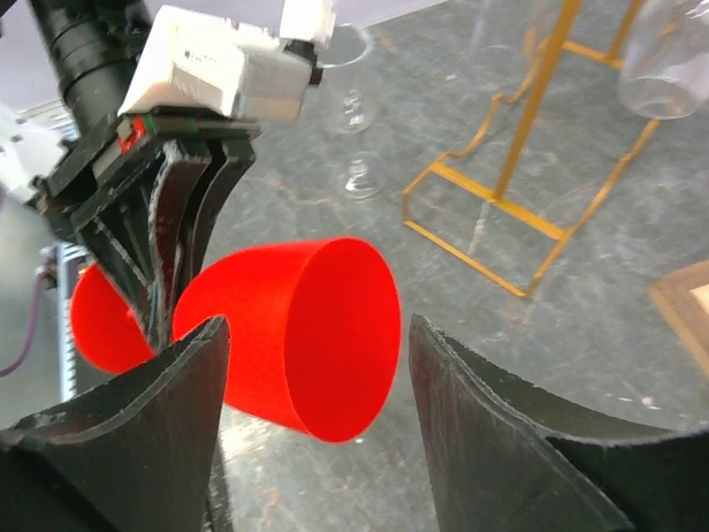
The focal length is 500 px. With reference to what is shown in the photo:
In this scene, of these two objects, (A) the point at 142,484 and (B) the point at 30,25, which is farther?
(B) the point at 30,25

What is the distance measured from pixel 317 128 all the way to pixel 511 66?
25.2cm

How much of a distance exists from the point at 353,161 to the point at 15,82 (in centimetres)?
51.1

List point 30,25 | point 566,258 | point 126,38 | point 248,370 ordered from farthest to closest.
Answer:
point 30,25, point 566,258, point 126,38, point 248,370

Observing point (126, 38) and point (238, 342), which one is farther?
point (126, 38)

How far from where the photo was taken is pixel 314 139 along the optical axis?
2.046 feet

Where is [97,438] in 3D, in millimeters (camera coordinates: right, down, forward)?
(-33, 22, 61)

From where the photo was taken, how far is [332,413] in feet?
0.669

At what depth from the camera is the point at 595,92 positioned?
61.1 centimetres

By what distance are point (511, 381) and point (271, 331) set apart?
99 millimetres

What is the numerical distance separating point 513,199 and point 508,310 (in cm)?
13.1

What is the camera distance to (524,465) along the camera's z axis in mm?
66

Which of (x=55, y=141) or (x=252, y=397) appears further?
(x=55, y=141)

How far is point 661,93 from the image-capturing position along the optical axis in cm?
37.3

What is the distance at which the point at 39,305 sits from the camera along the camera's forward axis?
0.545 m

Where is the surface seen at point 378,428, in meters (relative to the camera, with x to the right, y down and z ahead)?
(0.021, 0.146, 0.447)

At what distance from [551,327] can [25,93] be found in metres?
0.771

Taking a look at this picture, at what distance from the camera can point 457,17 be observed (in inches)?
27.74

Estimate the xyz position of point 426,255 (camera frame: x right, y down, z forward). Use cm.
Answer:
(7.5, -1.1, 52.8)

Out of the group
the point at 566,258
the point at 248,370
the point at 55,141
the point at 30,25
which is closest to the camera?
the point at 248,370

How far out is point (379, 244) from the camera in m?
0.540

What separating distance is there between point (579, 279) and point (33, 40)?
0.745 metres

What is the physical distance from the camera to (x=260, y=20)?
28.62 inches
